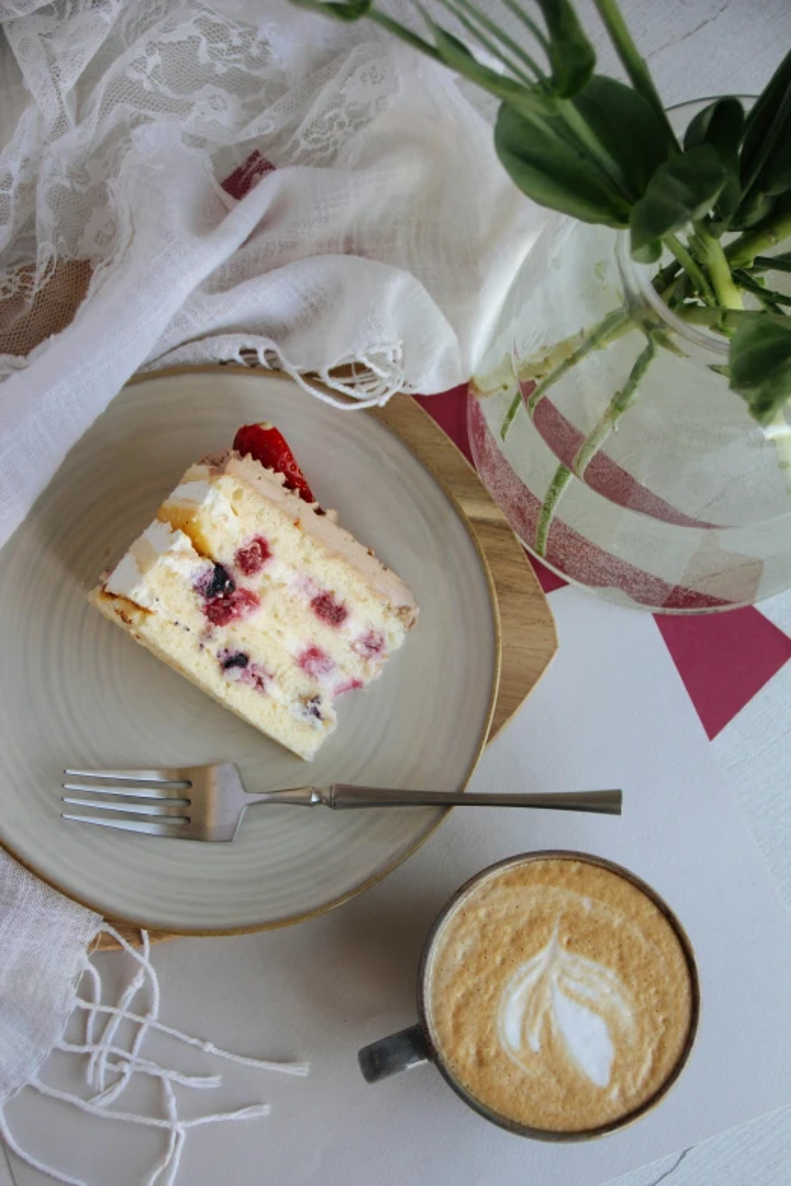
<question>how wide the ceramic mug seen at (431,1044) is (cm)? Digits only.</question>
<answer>9.3</answer>
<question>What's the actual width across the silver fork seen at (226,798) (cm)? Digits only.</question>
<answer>2.5</answer>
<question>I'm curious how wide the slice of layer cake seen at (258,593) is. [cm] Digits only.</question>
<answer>7.5</answer>
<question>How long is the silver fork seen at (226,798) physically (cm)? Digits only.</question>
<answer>18.9</answer>
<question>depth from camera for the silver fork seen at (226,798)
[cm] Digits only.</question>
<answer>56.3</answer>
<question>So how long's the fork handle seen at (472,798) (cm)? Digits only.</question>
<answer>10.1</answer>
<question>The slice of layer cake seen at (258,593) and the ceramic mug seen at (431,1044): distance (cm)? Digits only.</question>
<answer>16.3</answer>
